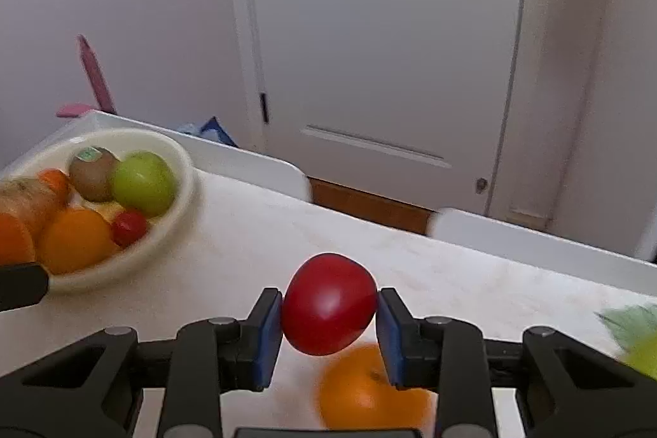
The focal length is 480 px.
(1) A tight bounding box around the red tomato at x=327, y=308 must grow to also include the green apple at x=144, y=184. Which side edge has to be pushed outward, the right or left one? Return JSON.
Solution: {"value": "left"}
(2) In normalised coordinates running from -1 at the left edge to +1 at the right edge, is the green apple at x=144, y=184's horizontal coordinate positive or negative? Return JSON.
Solution: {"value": "negative"}
(3) Horizontally speaking, is the red fruit at x=130, y=225 between the red tomato at x=327, y=308 and the right edge of the image? Return JSON.
Solution: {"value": "no"}
(4) Suppose a lens blur is added that grows stronger with distance from the camera. Which of the red tomato at x=327, y=308 or the green apple at x=144, y=184 would be less blurred? Return JSON.
Solution: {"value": "the red tomato"}
